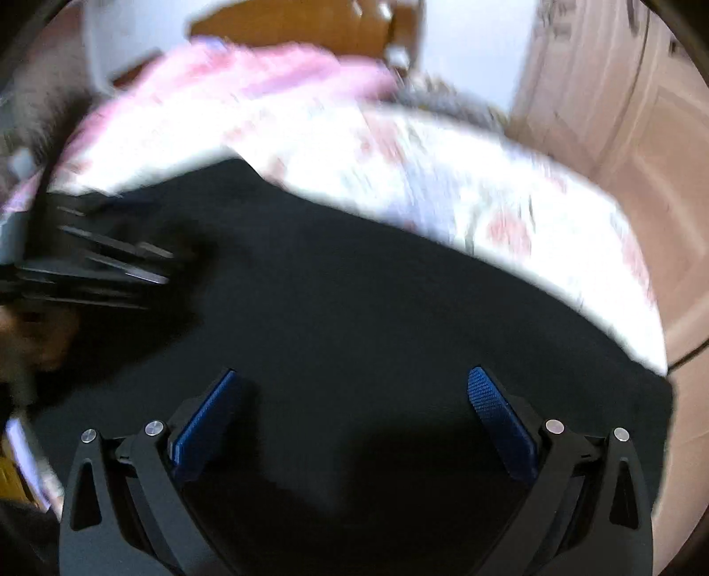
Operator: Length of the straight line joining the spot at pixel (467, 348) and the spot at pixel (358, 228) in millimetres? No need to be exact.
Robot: 102mm.
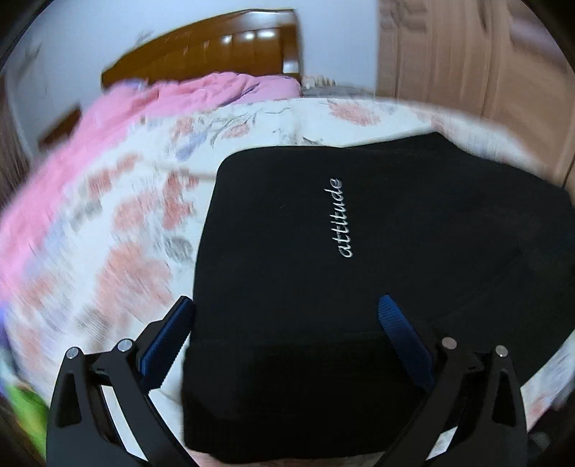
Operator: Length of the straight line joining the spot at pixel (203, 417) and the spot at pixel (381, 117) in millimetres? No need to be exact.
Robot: 442mm.
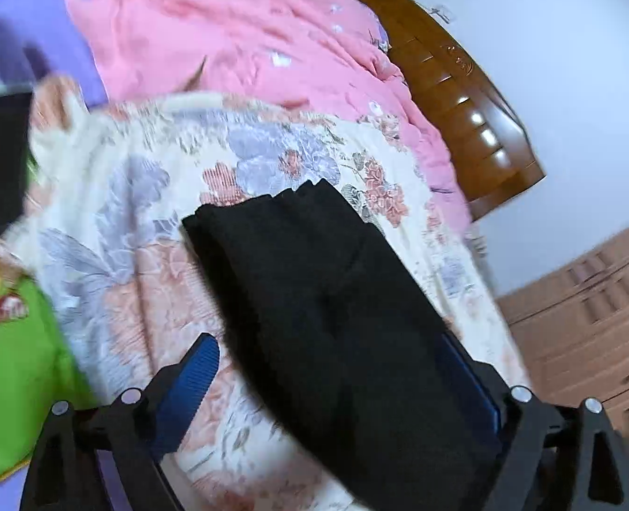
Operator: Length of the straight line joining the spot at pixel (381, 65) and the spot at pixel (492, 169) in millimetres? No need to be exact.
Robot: 874mm.
